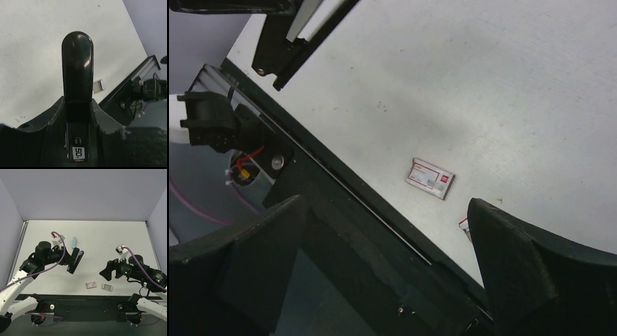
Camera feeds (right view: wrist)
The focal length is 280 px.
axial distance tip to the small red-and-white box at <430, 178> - 17 cm
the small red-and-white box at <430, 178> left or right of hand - Right
